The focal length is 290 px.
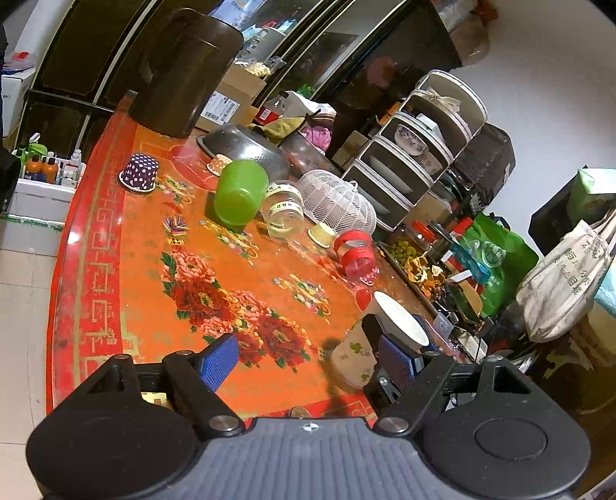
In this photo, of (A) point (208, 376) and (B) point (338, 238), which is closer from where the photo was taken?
(A) point (208, 376)

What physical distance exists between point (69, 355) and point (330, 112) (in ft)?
2.719

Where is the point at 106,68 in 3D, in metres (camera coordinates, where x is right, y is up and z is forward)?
(-0.717, 0.726, 0.628)

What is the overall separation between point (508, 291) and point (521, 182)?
0.633m

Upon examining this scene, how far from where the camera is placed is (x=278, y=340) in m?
0.250

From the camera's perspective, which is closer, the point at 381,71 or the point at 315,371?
the point at 315,371

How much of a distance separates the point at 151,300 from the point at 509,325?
1.177 m

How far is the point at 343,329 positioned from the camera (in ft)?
1.109

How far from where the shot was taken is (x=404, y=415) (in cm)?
6.2

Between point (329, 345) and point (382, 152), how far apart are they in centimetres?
61.8

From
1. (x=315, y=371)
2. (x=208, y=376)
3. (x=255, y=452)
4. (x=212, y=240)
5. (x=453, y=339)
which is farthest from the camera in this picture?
(x=453, y=339)

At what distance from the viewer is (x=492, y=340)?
36.25 inches

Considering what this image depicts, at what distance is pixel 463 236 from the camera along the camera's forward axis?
107.8cm

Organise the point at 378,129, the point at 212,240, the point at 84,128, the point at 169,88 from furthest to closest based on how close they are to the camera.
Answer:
1. the point at 378,129
2. the point at 84,128
3. the point at 169,88
4. the point at 212,240

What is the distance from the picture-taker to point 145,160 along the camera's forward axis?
26.3 centimetres

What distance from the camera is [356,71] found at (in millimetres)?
1115

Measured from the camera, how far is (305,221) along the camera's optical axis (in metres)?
0.554

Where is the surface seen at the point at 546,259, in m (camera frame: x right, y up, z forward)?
(0.714, 0.038, 0.637)

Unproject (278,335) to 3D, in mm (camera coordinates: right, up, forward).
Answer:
(-26, -58, 257)

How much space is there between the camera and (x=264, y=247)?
1.203ft

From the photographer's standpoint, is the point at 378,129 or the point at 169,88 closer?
the point at 169,88

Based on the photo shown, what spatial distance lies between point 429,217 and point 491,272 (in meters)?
0.339
